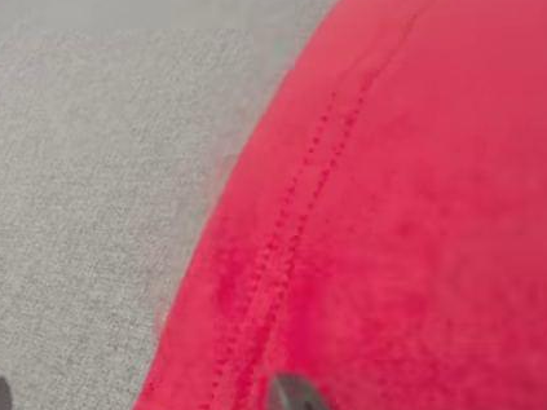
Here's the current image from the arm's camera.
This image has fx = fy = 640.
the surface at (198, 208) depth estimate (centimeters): 20.1
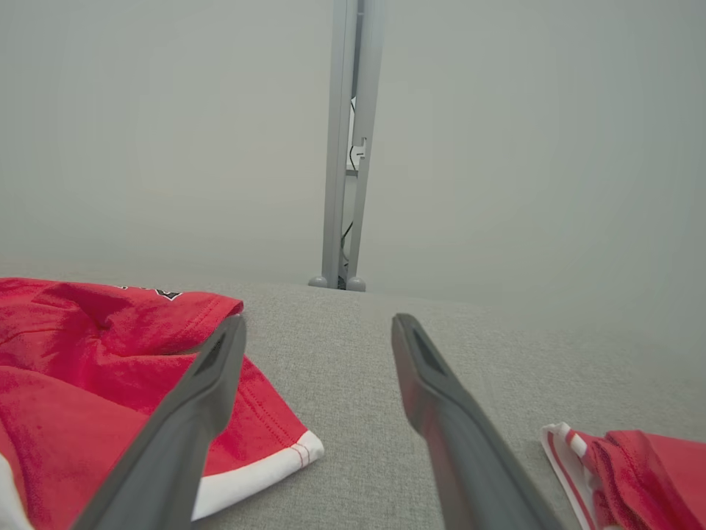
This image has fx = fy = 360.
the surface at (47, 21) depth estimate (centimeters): 54.7
